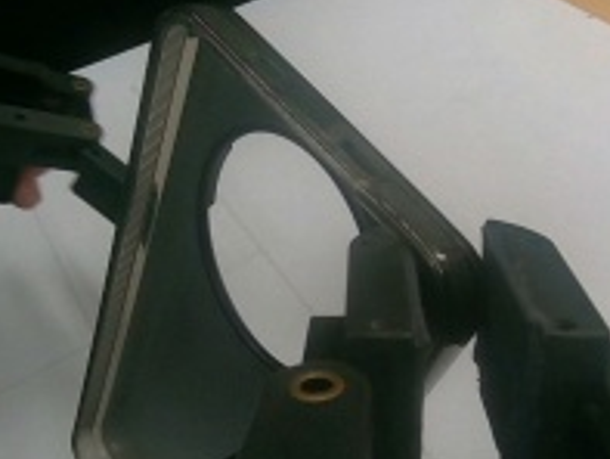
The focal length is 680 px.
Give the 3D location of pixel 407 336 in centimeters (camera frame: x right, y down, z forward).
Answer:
(1.2, 1.2, 7.6)

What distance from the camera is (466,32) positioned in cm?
48.0

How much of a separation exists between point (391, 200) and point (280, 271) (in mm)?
254

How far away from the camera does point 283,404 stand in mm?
68

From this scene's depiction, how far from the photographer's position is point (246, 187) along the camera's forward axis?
0.41m

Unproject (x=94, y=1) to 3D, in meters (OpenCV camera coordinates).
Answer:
(-0.229, -0.251, 0.781)

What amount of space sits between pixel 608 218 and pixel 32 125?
0.893 feet

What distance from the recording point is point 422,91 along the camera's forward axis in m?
0.44

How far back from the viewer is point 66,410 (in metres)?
0.32

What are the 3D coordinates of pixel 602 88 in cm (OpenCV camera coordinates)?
(19.0, -9.0, 41.3)

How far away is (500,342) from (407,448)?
0.068 ft

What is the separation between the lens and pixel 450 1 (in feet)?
1.69

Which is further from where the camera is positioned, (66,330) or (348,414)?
(66,330)

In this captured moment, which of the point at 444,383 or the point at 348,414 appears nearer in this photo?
the point at 348,414

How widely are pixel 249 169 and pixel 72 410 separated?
6.75 inches

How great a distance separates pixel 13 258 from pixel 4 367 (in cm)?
7.5

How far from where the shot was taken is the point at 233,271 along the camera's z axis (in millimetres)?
362

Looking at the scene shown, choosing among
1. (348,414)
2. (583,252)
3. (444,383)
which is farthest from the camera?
(583,252)

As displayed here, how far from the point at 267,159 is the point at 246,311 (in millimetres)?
115

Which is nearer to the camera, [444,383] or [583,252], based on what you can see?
[444,383]

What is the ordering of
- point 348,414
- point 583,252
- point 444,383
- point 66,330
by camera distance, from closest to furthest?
point 348,414 < point 444,383 < point 583,252 < point 66,330

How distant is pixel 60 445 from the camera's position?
1.012 ft

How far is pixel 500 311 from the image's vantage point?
0.09 meters
